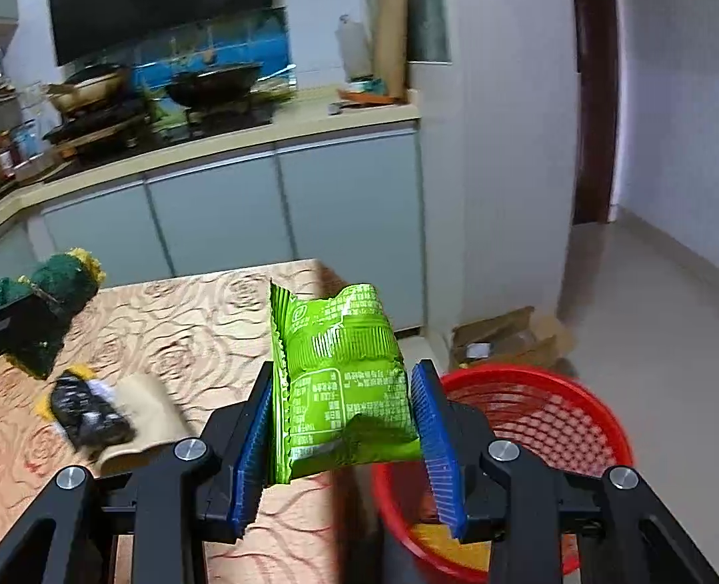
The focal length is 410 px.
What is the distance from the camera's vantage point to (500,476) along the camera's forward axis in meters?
0.07

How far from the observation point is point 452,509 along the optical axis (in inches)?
2.80

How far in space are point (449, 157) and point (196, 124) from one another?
800 millimetres

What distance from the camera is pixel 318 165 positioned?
102.9 cm

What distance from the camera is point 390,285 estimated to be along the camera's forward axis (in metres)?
1.27

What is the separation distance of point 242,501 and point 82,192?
1.17m

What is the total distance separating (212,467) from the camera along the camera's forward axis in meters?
0.07

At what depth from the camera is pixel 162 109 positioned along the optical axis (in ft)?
4.34

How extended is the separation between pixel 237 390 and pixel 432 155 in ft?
2.67

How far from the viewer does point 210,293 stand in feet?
1.66

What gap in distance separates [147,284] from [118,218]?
1.952 feet

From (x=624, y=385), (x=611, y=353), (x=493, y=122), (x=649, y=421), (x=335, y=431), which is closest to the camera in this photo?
(x=335, y=431)

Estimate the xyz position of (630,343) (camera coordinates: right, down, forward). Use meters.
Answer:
(0.969, 0.194, 1.230)

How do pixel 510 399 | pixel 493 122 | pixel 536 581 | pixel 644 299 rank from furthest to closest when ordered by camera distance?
pixel 644 299 > pixel 493 122 > pixel 510 399 > pixel 536 581

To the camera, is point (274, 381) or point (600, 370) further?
point (600, 370)

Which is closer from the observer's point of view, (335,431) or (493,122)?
(335,431)

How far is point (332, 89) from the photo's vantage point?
1.41m

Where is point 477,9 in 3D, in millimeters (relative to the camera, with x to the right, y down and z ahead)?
(239, -553, 647)

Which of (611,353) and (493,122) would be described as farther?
(611,353)

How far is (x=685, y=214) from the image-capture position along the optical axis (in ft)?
4.94

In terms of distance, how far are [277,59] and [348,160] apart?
25.52 inches

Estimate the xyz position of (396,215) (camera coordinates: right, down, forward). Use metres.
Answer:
(0.104, -0.217, 1.147)

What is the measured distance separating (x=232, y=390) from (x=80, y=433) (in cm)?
14.7
